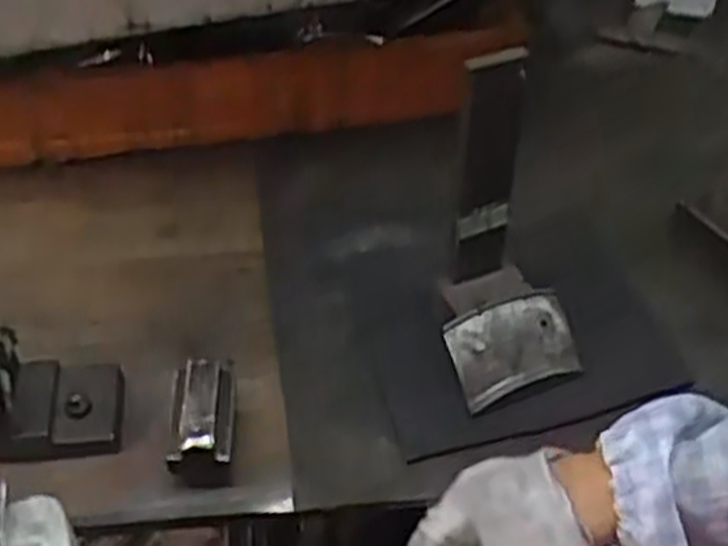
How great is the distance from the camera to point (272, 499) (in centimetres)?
63.4

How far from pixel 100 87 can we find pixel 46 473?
0.986 ft

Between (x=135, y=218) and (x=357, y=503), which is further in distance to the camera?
(x=135, y=218)

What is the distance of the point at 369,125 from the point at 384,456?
339 mm

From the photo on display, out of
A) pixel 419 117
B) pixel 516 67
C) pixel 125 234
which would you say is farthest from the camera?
pixel 419 117

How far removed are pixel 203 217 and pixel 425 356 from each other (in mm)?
223

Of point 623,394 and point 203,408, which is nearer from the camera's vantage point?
point 203,408

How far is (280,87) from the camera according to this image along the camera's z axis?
80.0cm

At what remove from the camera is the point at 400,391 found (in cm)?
66.8

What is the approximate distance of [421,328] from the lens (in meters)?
0.71

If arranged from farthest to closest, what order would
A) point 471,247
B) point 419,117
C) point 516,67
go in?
1. point 419,117
2. point 471,247
3. point 516,67

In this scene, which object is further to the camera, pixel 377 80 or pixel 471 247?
pixel 377 80

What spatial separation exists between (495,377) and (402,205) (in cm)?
18.1

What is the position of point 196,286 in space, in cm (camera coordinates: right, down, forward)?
(-13.0, 1.1, 76.0)

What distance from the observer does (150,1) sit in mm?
703

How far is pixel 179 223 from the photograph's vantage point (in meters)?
0.80

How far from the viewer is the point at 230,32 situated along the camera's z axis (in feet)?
2.72

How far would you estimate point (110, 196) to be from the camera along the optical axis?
2.726 feet

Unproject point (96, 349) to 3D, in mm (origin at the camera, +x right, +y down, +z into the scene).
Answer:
(-188, 54, 692)

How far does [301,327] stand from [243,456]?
99 mm

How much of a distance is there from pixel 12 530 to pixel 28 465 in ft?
0.48

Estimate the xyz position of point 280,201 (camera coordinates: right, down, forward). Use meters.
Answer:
(-0.063, -0.054, 0.742)

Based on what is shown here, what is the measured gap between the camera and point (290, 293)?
71.3 cm
